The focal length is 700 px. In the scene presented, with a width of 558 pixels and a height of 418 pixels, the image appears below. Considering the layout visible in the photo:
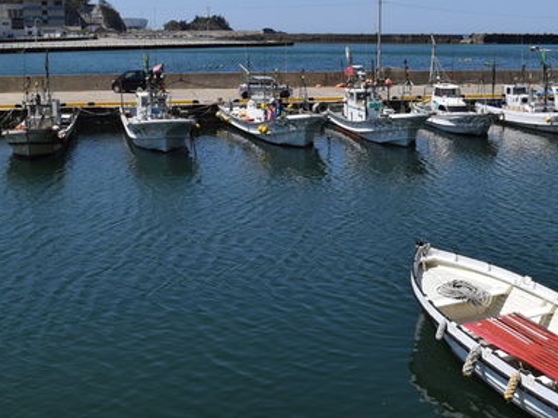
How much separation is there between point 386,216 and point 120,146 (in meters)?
25.6

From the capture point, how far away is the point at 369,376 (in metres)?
17.6

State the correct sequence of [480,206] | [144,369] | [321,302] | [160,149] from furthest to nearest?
[160,149], [480,206], [321,302], [144,369]

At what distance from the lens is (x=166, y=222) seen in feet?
103

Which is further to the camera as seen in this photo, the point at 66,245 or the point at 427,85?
the point at 427,85

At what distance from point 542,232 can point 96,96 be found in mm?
47518

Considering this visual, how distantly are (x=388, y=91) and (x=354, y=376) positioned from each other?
47467 millimetres

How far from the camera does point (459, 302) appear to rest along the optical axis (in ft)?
61.9

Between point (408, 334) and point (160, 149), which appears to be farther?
point (160, 149)

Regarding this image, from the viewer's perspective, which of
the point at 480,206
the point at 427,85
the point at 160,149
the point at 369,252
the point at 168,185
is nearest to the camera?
the point at 369,252

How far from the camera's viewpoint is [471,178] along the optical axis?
125ft

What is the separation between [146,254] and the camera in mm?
27174

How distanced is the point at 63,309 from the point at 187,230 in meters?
8.48

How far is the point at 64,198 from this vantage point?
36131 millimetres

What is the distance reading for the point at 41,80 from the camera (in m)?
64.7

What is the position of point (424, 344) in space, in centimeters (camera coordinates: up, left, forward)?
(-369, -397, 1899)

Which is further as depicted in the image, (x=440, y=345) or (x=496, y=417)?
(x=440, y=345)

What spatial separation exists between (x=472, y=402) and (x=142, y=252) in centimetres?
1499

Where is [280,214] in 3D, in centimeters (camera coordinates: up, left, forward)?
(-25, -10, 3198)

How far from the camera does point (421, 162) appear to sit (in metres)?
43.1

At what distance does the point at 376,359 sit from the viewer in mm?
18434

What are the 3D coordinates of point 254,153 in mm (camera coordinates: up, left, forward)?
(3702, 1604, 47020)

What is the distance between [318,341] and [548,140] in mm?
36297
